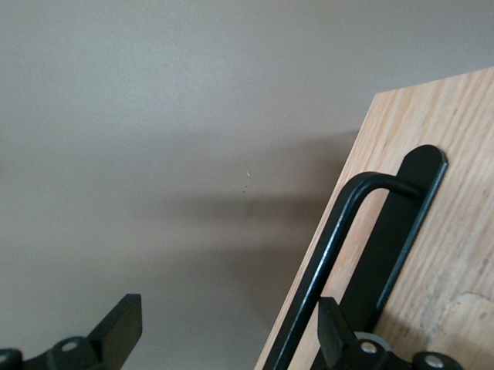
Is the fingertip distance to the black bar handle near [324, 266] shorter than 3 cm?
=> no
